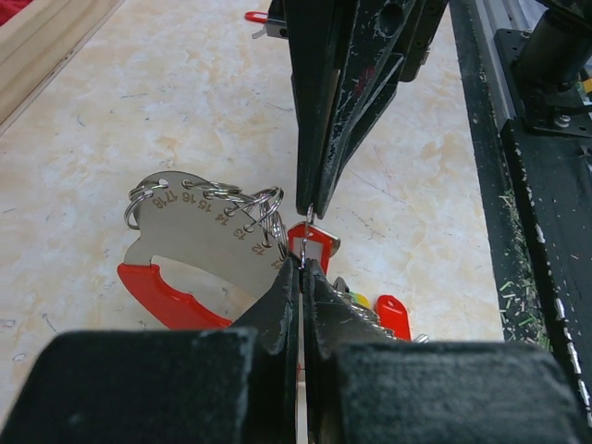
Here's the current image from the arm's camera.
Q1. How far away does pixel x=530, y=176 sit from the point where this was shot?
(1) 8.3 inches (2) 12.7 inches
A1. 2

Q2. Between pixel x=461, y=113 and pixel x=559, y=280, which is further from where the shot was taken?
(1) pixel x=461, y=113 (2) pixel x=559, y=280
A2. 1

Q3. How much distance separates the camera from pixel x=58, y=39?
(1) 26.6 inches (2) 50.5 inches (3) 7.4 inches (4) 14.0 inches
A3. 4

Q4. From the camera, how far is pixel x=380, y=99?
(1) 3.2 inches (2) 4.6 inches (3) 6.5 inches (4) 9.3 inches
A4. 3

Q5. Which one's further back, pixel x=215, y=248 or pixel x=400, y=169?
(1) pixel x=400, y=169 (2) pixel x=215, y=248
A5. 1

